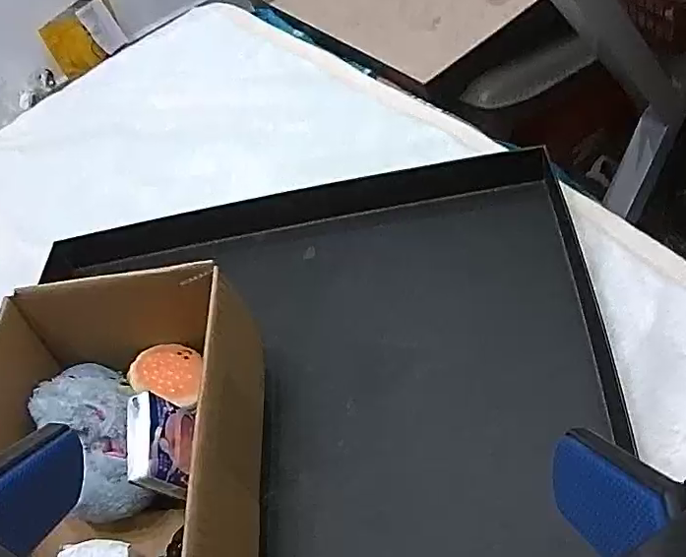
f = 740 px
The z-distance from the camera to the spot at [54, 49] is 60.5 inches.
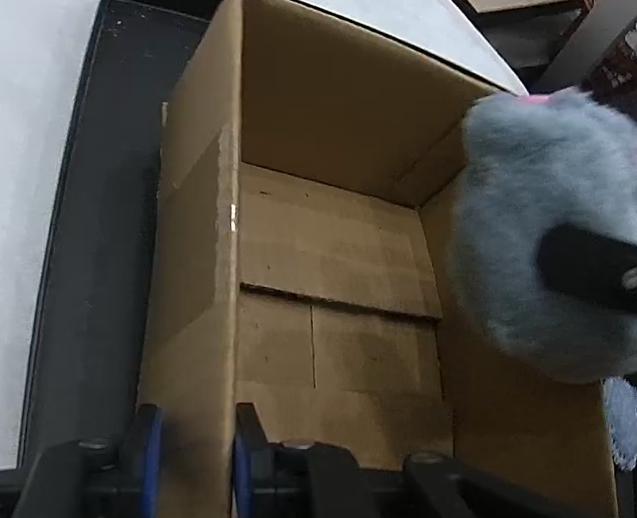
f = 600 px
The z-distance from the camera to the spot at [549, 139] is 6.2 inches.
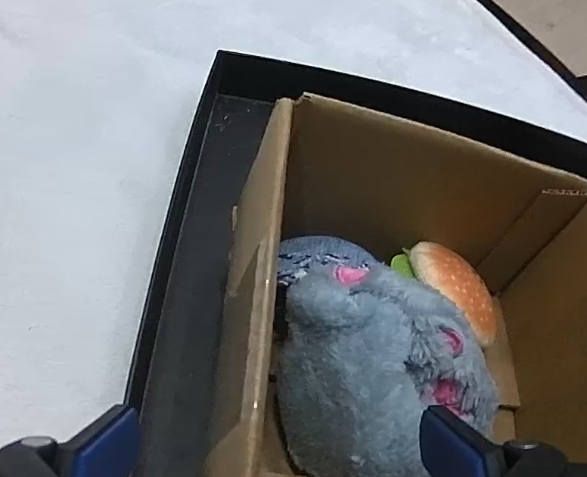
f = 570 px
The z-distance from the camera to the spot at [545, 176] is 8.8 inches.
